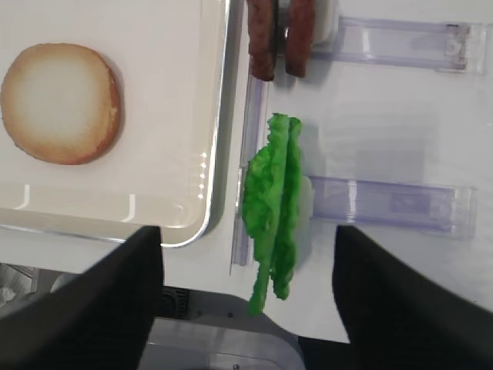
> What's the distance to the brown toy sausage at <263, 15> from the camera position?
8.3 in
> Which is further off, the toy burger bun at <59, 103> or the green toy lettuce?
the toy burger bun
